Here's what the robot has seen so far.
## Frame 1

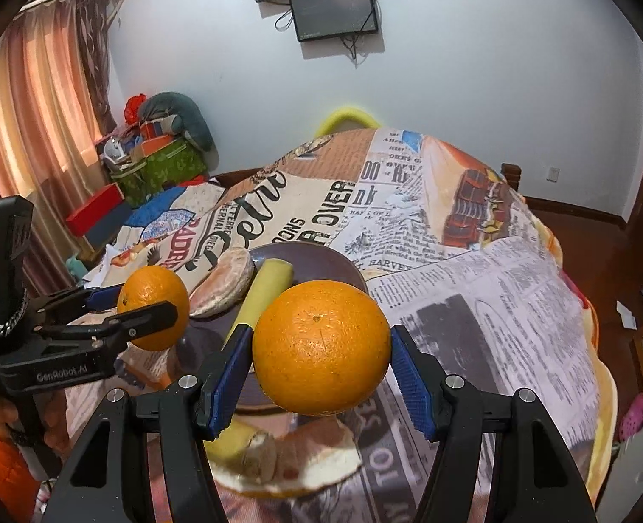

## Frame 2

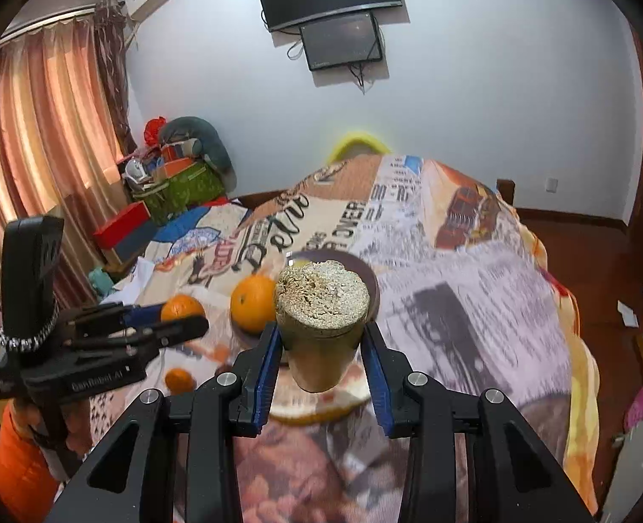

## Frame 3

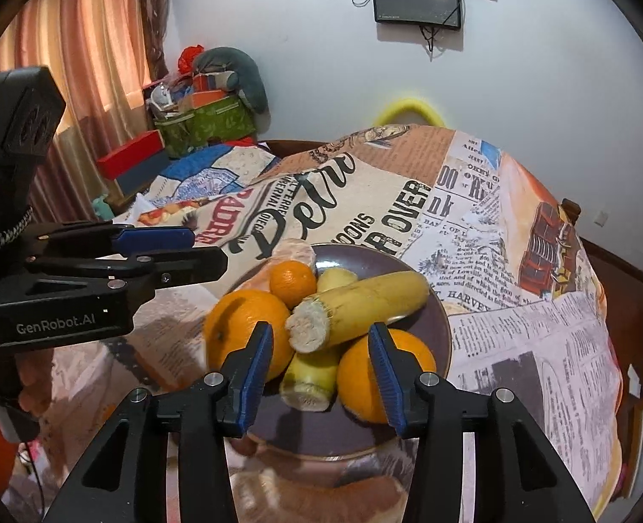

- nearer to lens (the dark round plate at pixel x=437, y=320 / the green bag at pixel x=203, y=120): the dark round plate
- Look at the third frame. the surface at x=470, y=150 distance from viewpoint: 43 cm
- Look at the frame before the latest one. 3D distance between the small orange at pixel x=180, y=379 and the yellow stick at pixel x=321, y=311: 24 cm
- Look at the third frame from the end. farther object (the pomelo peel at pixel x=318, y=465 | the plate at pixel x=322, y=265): the plate
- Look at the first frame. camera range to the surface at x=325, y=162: 50 cm
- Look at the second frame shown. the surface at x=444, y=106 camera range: 112 cm
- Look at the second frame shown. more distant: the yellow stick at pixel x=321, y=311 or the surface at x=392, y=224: the surface at x=392, y=224
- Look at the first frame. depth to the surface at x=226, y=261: 28 cm
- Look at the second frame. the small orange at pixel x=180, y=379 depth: 24 cm
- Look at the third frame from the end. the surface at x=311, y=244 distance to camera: 30 cm
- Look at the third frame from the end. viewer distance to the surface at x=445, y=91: 100 cm
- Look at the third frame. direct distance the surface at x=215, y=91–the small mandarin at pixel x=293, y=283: 156 cm
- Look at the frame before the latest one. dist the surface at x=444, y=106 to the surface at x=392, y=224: 112 cm
